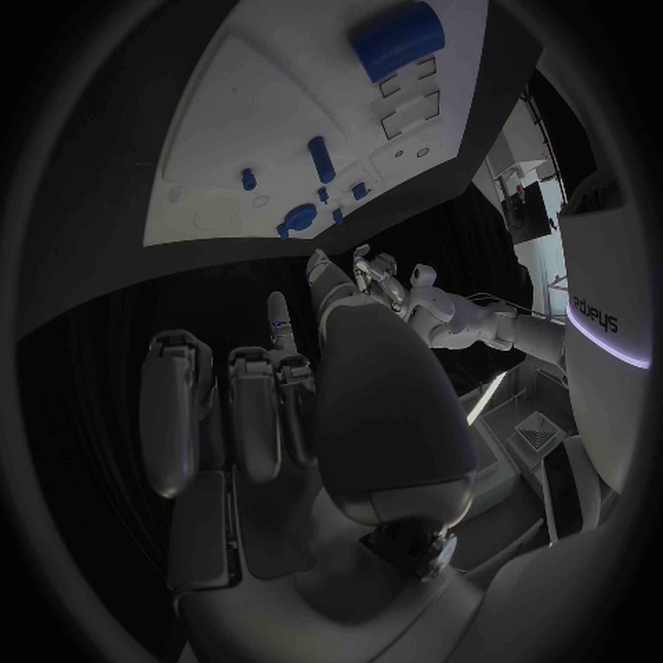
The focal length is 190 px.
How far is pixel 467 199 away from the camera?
1.034 metres

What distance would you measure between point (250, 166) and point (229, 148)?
34 mm

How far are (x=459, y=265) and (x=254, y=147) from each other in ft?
4.490

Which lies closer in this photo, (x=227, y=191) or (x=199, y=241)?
(x=227, y=191)

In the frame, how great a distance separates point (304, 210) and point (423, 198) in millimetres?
424

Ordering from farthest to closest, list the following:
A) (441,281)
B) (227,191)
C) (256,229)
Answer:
(441,281) → (256,229) → (227,191)

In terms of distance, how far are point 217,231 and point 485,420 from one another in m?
3.231

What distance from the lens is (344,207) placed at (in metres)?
0.378

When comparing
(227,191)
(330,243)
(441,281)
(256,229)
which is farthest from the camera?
(441,281)

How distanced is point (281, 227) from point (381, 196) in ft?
0.812

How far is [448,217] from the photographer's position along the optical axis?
3.428 ft

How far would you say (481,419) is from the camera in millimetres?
2009

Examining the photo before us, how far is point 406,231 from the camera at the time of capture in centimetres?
104.7

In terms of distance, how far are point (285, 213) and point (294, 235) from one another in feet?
0.420

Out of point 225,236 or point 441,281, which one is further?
point 441,281

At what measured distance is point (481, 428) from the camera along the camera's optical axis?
1919mm

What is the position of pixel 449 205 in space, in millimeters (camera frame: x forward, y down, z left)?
(1035, -716, -871)

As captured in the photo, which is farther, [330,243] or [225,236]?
[330,243]

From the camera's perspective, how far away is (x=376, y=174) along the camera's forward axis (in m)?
0.271

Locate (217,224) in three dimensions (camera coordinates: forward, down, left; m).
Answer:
(0.225, -0.124, 0.160)

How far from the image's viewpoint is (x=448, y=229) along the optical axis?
1048mm

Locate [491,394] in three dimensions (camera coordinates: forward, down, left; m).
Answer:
(1.464, 0.545, -1.736)

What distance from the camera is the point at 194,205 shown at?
0.533 feet
